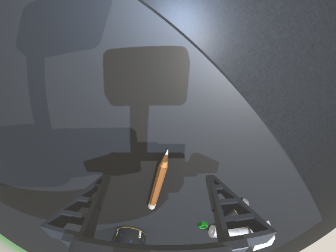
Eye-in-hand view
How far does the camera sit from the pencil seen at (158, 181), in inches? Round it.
7 inches

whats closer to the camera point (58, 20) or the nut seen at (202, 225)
Point (58, 20)

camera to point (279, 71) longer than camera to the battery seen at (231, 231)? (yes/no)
Yes

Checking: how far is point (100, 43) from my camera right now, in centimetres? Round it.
12 centimetres

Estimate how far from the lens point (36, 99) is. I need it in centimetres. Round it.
14 centimetres

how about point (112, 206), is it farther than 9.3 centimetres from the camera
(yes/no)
Yes

